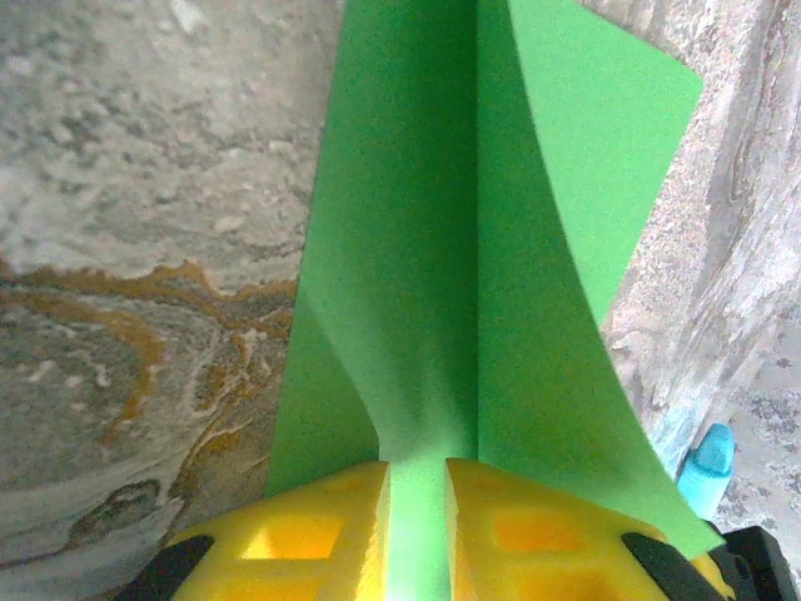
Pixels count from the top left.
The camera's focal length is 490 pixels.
**Question:** Is 2 cm more than the distance from the fingertips to the paper plane at (x=413, y=251)?
**Answer:** nope

